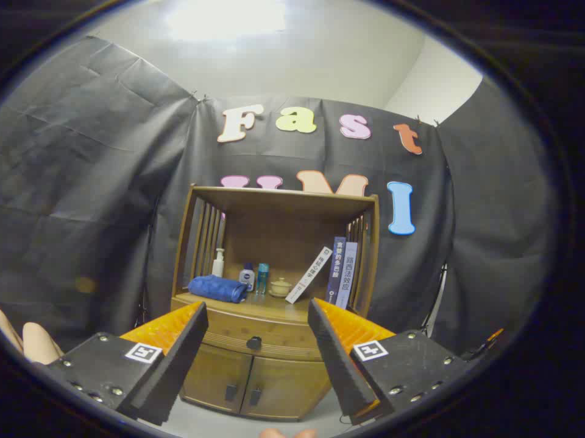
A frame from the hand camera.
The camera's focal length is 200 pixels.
[request] Of the spot at pixel (142, 310) and the spot at pixel (120, 238), is the latter farther from the camera?
A) Yes B) No
[reply] B) No
[request] Need depth of the spot at pixel (150, 127) from the camera.
A) 0.74 metres B) 1.19 metres
[reply] A) 0.74 metres
[request] Where along the depth axis is the spot at pixel (404, 120), counting from the camera?
A) 1.09 metres B) 0.50 metres C) 2.39 metres D) 0.23 metres
[reply] A) 1.09 metres
[request] How far into the scene is the spot at pixel (208, 267), counting from the camera?
A) 0.33 metres B) 0.48 metres C) 1.00 metres D) 0.69 metres
[reply] D) 0.69 metres
[request] Estimate the distance that separates the spot at pixel (267, 289) and the spot at pixel (142, 310).
A) 1.40 metres B) 0.16 metres C) 0.68 metres D) 0.33 metres
[reply] C) 0.68 metres
[request] Less than 0.5 metres from the camera: is that where the spot at pixel (212, 222) is?
A) No B) Yes
[reply] A) No
